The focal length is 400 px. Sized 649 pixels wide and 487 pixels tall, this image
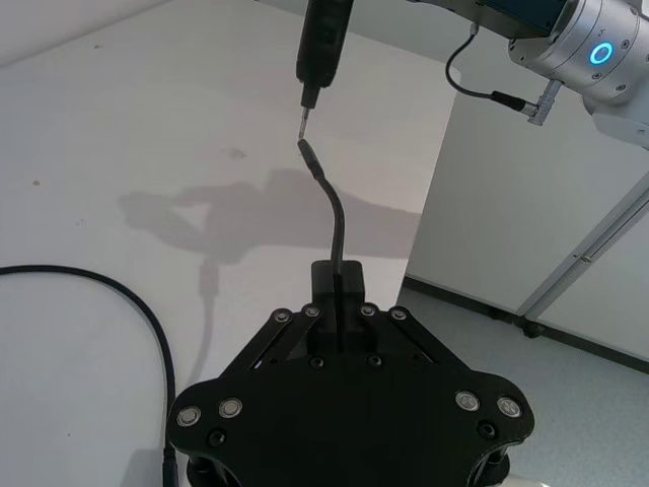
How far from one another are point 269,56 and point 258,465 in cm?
77.7

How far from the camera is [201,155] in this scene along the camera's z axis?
0.47 m

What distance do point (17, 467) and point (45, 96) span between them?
1.352ft

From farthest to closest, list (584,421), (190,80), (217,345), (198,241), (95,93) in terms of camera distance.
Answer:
1. (584,421)
2. (190,80)
3. (95,93)
4. (198,241)
5. (217,345)

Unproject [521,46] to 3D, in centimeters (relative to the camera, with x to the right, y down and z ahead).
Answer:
(14.9, -15.0, 29.7)

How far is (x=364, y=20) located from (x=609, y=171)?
0.56 meters

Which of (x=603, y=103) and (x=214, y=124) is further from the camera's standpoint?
(x=214, y=124)

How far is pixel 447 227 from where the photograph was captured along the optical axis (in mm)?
979

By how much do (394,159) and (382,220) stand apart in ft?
0.42

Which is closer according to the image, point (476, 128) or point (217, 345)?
point (217, 345)

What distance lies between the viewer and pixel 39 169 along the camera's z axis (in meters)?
0.37

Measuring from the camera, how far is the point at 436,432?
3.87 inches

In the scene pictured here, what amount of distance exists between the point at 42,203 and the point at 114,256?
3.41 inches

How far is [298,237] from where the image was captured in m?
0.41

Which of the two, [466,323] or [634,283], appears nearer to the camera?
[634,283]

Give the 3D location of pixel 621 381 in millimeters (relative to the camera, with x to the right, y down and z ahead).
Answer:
(854, 392, 1133)

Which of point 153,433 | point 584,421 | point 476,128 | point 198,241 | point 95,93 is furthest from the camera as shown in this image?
point 584,421

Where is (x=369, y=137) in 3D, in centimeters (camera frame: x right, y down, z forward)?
(6.6, -15.4, 57.1)

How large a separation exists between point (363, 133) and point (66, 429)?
0.49m

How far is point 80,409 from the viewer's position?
23.4cm

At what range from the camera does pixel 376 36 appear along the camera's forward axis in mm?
760

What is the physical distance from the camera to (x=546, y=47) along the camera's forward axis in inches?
10.97

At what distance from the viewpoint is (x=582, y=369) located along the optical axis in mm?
1128
